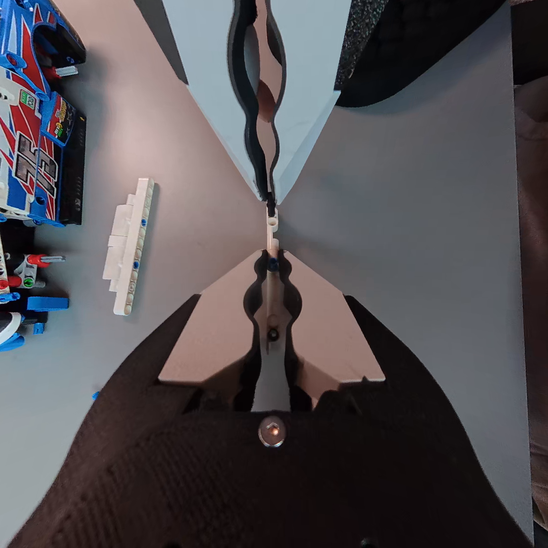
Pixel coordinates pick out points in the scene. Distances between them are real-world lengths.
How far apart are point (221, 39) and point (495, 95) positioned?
0.197m

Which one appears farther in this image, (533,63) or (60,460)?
(533,63)

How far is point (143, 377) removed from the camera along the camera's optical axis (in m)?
0.064

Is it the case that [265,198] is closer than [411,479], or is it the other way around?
[411,479]

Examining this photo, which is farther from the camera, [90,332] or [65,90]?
[65,90]

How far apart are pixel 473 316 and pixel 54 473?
0.937ft

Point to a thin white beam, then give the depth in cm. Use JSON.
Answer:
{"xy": [272, 230], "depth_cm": 15.0}

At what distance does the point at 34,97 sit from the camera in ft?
0.542

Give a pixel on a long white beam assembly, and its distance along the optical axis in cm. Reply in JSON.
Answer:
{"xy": [130, 246], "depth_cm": 16.4}

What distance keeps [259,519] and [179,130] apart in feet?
0.743

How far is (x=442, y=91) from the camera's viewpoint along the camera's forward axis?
167mm

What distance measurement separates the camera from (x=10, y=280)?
14.9cm

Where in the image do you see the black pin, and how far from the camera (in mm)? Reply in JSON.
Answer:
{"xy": [270, 205], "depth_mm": 143}

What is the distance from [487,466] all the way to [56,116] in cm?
36.4

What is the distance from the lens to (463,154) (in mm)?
158

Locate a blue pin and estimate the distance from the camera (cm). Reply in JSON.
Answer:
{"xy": [272, 264], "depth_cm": 14.5}

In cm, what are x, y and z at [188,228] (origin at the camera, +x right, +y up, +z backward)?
(-6.3, 3.4, -17.0)

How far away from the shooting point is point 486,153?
156mm

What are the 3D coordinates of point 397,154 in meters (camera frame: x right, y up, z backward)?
(0.087, 0.085, -0.163)

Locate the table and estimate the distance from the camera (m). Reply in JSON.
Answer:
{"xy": [415, 237], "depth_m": 0.153}

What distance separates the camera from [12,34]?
154 millimetres

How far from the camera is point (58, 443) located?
0.502ft
